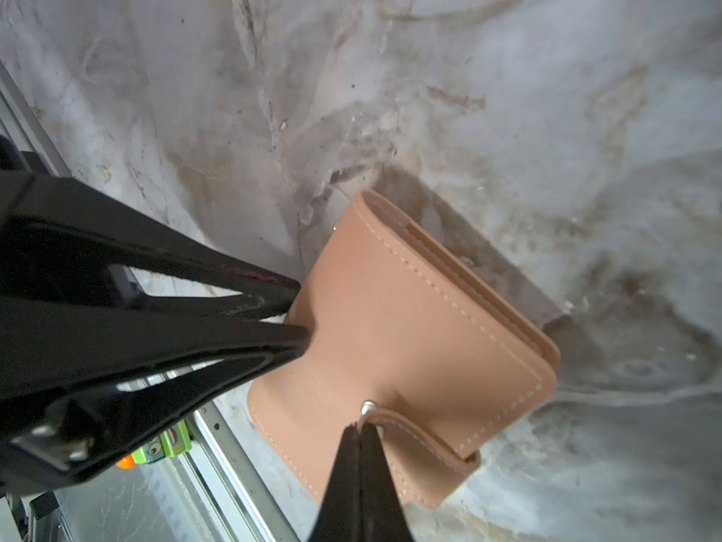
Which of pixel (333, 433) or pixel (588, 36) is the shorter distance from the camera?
Pixel (588, 36)
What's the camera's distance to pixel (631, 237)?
About 2.9 inches
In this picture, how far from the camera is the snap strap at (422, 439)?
About 3.5 inches
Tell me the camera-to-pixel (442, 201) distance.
About 3.8 inches
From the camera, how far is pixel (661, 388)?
About 3.0 inches
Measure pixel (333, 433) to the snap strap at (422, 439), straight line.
About 1.4 inches
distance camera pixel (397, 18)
About 3.7 inches
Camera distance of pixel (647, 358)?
About 3.0 inches
